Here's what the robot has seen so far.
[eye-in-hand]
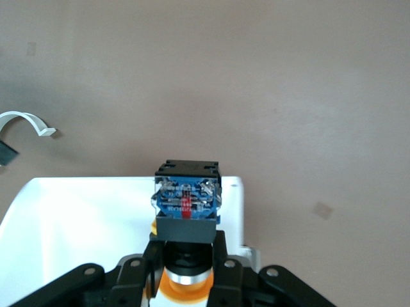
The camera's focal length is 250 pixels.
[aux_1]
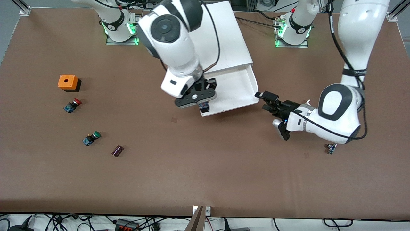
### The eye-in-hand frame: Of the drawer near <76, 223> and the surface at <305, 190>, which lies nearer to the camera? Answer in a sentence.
That would be the drawer near <76, 223>.

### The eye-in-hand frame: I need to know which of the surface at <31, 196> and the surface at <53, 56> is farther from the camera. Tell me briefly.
The surface at <53, 56>.

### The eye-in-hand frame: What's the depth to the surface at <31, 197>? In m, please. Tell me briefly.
0.300 m, roughly.

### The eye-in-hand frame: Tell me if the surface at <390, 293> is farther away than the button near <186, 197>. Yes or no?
yes

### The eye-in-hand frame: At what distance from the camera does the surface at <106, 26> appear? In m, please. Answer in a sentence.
It's 0.511 m away.

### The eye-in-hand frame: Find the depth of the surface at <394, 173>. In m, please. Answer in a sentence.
It's 0.419 m away.

